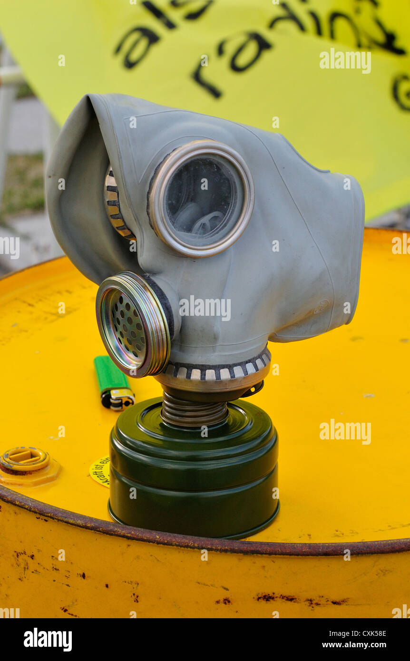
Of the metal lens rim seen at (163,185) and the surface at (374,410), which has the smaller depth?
the metal lens rim seen at (163,185)

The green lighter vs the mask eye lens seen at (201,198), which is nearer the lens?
the mask eye lens

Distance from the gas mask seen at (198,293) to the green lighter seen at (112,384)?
about 0.232 meters

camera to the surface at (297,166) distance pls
about 0.753 meters

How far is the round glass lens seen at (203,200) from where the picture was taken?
about 0.716 meters

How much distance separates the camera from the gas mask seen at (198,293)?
about 0.718 meters

